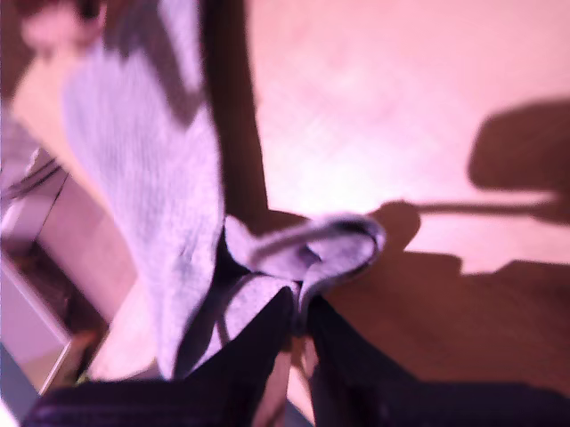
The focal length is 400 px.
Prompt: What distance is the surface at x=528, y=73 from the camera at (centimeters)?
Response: about 13 centimeters

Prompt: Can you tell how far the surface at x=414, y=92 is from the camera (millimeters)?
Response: about 140 millimeters

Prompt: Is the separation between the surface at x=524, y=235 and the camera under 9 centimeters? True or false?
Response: false

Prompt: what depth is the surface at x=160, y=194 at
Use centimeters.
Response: about 17 centimeters

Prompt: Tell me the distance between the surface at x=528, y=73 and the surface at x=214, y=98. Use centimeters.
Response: about 12 centimeters

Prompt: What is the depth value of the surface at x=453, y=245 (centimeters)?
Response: about 14 centimeters

